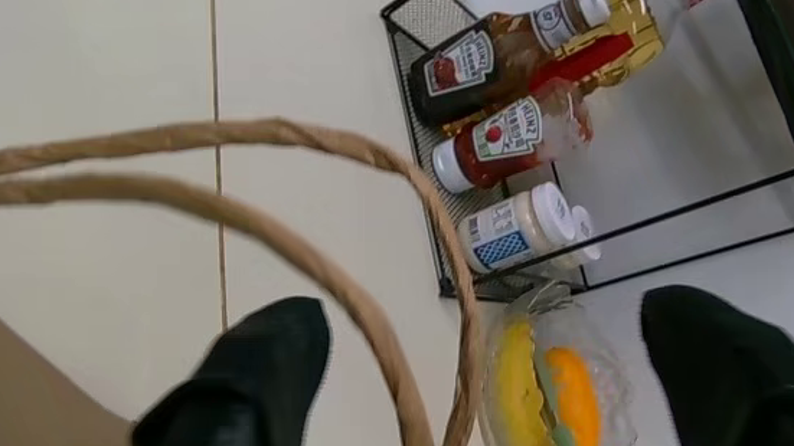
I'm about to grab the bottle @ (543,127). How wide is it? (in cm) About 5.9 centimeters, judging by the image.
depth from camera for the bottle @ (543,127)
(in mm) About 481 millimeters from the camera.
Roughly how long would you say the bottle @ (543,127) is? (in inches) close to 5.8 inches
